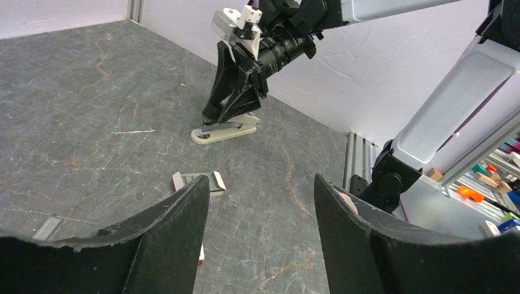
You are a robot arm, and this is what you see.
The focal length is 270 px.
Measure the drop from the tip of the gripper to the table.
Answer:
227 mm
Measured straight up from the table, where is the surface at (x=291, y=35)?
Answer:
221 mm
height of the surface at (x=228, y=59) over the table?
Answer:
155 mm
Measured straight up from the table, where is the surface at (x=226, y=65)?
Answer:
145 mm
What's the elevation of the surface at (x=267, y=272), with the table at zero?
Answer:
0 mm
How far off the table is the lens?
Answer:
329 mm
